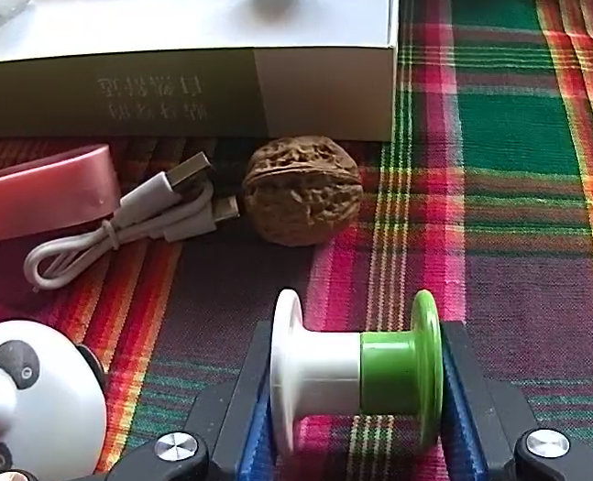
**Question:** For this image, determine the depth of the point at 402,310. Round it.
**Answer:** Approx. 5 inches

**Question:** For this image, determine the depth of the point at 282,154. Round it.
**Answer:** Approx. 5 inches

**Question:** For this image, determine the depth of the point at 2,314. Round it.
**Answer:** Approx. 6 inches

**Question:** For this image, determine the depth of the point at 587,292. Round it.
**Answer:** Approx. 5 inches

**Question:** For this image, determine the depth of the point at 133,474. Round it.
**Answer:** Approx. 3 inches

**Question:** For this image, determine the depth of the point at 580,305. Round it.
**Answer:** Approx. 5 inches

